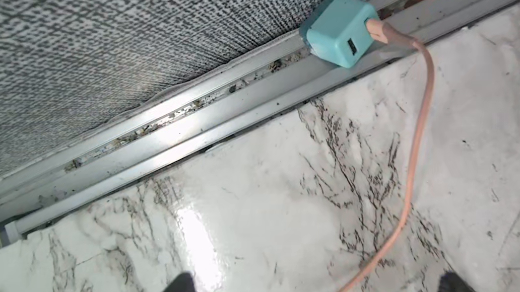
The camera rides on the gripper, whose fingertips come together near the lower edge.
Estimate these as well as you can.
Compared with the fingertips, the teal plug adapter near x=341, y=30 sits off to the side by 0.020 m right.
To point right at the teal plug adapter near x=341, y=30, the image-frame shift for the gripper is up.
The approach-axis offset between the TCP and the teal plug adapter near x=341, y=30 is 0.147 m.
